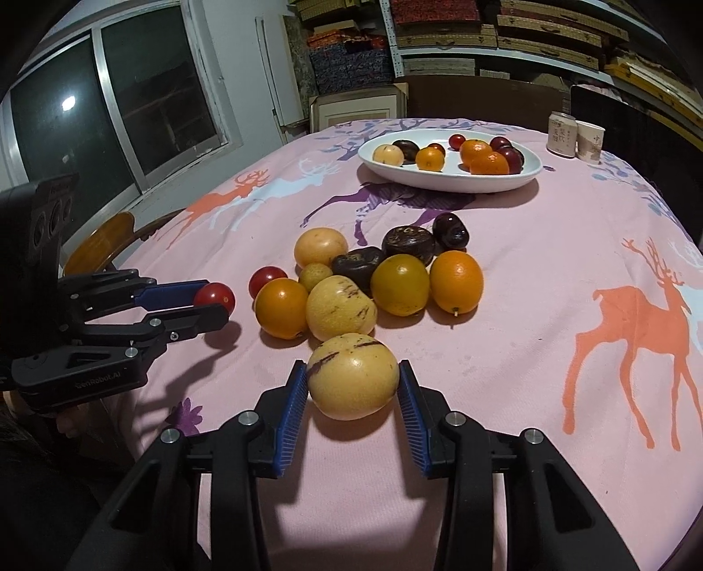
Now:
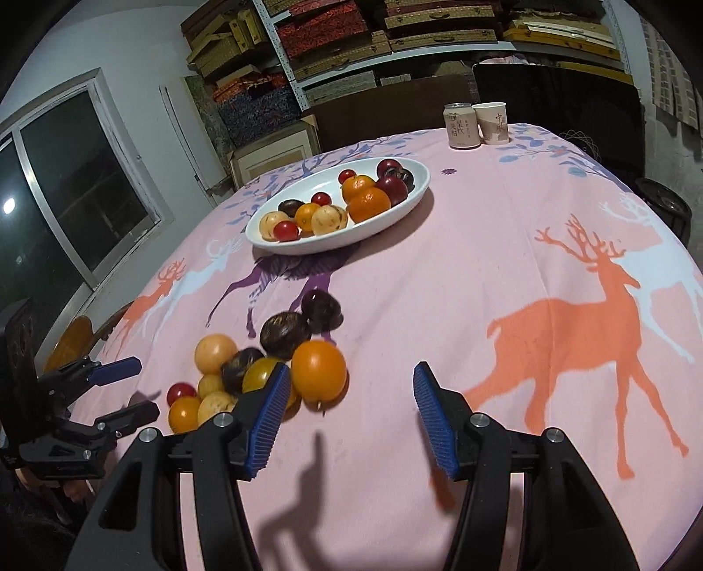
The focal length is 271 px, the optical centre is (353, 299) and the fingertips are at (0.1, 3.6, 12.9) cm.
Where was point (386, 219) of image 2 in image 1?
[506, 182]
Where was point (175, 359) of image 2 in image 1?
[258, 250]
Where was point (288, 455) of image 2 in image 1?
[410, 360]
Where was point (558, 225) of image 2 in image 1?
[640, 241]
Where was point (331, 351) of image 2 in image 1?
[474, 267]
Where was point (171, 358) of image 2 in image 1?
[253, 248]
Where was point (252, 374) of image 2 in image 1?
[391, 265]
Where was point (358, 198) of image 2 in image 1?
[480, 158]
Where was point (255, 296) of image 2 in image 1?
[364, 212]
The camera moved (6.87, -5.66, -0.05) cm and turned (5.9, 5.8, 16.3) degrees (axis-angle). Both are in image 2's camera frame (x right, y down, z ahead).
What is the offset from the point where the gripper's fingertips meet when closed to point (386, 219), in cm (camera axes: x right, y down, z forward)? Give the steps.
Match in image 1: (506, 182)
Lens distortion: too large to triangulate
Depth by eye ≈ 25.4 cm
Right of the camera ≈ 3.2 cm
Down from the camera ≈ -7.7 cm
Offset = (right, down, depth) − fingertips = (3.2, -7.7, 25.4) − (0.1, 3.6, 12.9) = (3.1, -11.3, 12.5) cm
Between the fingers? no
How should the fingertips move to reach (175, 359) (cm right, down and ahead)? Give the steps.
Match in image 1: (258, 250)
Lens distortion: too large to triangulate
Depth by eye ≈ 25.0 cm
Right of the camera ≈ -19.9 cm
Down from the camera ≈ 6.7 cm
Offset = (right, down, depth) − fingertips = (-19.9, 6.7, 25.0) − (0.1, 3.6, 12.9) = (-20.0, 3.1, 12.1) cm
Between the fingers? no
